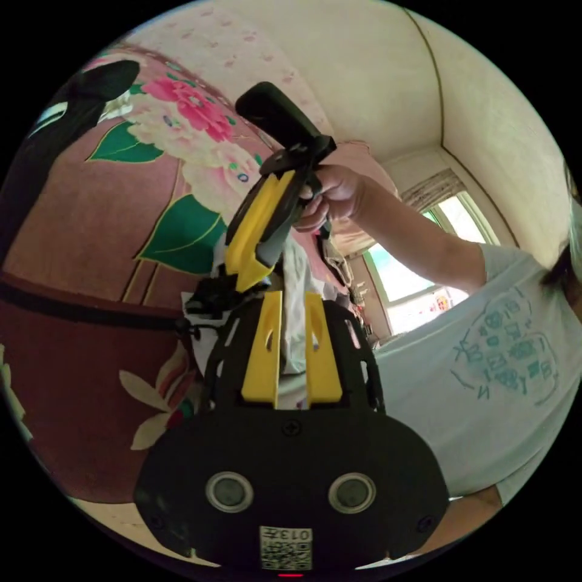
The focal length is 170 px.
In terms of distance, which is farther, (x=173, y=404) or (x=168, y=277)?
(x=168, y=277)

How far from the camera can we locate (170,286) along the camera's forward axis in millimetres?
191

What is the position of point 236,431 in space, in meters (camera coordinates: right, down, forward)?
(-0.019, 0.044, 0.044)

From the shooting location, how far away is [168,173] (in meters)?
0.230

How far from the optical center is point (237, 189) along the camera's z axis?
459mm

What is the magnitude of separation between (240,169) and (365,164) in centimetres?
158.2

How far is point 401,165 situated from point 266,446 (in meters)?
2.685

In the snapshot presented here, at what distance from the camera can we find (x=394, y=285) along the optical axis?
1.813 meters

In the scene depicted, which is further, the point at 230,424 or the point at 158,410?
the point at 158,410

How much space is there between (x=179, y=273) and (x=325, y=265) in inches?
38.27

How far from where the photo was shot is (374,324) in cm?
168.6

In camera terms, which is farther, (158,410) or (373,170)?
(373,170)

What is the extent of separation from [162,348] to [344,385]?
194 millimetres

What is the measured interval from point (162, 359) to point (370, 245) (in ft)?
6.505

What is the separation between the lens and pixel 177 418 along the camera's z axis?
0.439 ft

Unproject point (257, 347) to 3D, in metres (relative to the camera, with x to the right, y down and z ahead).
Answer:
(-0.018, 0.025, 0.080)

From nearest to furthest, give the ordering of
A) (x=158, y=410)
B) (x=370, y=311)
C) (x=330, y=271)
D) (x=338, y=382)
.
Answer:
(x=338, y=382) < (x=158, y=410) < (x=330, y=271) < (x=370, y=311)

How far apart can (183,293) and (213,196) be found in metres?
0.272

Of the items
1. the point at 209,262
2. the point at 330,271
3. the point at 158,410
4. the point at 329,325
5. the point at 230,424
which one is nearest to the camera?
the point at 230,424

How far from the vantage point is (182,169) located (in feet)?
0.880

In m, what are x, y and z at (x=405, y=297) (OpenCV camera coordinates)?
(1.288, 0.008, 1.705)

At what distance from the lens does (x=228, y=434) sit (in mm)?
42

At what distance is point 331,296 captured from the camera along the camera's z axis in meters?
0.698
